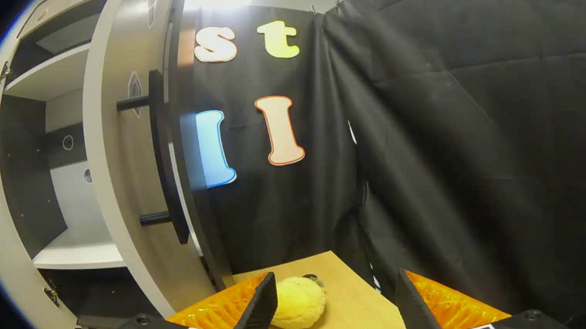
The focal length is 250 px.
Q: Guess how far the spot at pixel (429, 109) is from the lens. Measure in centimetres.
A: I'd say 67.1 cm.
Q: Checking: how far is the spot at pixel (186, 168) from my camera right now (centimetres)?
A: Estimated at 34.6 cm.
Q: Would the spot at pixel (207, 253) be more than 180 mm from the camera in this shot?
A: yep
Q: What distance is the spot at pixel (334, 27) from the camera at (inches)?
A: Maybe 41.6 in.
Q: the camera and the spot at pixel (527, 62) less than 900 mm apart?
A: yep
